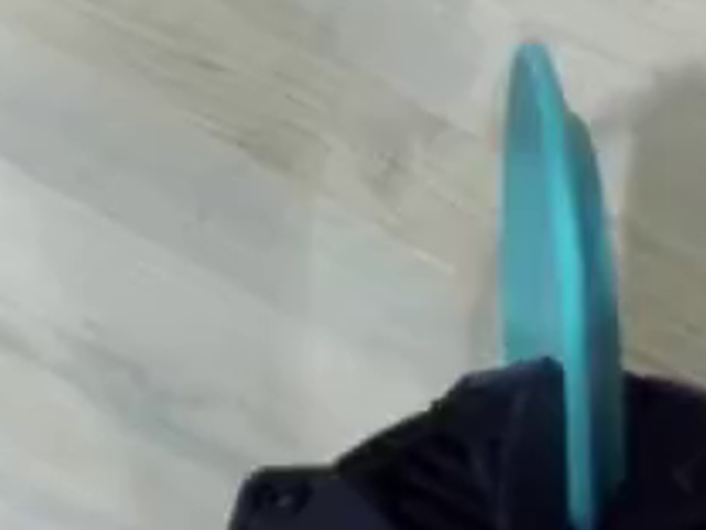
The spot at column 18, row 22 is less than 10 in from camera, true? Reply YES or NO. NO
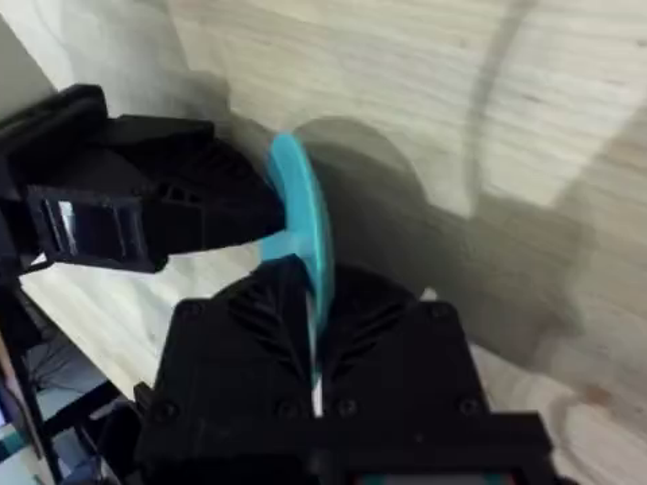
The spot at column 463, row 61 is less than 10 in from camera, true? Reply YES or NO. YES
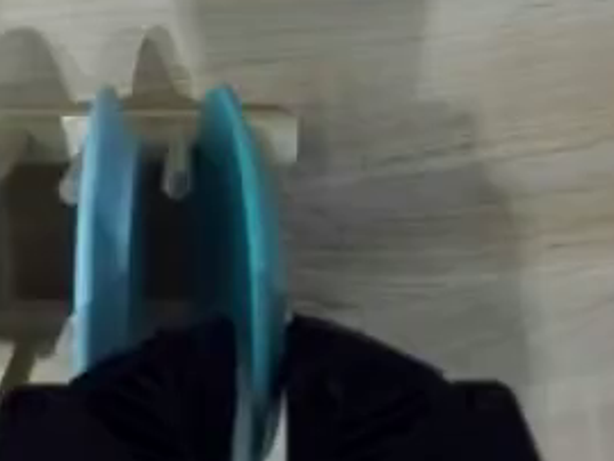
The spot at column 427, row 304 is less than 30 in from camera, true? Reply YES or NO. YES
